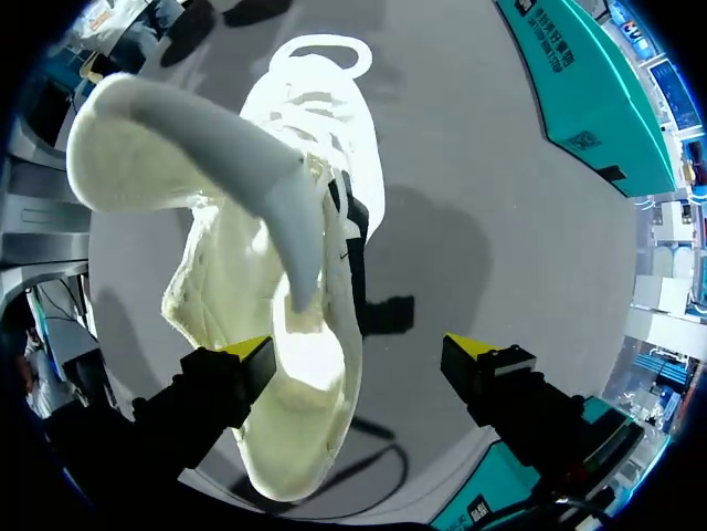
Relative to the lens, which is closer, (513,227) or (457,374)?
(457,374)

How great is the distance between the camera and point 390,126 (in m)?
0.184

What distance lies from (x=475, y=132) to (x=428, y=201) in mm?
95

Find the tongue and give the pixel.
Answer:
(255, 166)

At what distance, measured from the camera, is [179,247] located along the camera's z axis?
6.98 inches

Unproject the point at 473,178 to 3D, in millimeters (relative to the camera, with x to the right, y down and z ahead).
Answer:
(105, -69, 188)

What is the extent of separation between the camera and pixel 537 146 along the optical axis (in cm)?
19.1

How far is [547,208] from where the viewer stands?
0.633ft

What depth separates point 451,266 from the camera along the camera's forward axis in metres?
0.190

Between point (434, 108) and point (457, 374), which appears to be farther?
point (434, 108)

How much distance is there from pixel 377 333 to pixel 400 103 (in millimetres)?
208

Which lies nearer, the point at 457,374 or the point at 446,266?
the point at 457,374

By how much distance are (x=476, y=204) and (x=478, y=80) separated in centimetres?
15.7

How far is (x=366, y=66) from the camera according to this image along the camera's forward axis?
18.0cm

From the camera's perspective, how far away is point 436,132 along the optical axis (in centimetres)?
18.6

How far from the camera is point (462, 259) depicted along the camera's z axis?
0.190 metres

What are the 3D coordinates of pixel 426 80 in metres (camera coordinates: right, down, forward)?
(0.070, -0.178, 0.184)

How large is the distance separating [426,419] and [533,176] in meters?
0.282
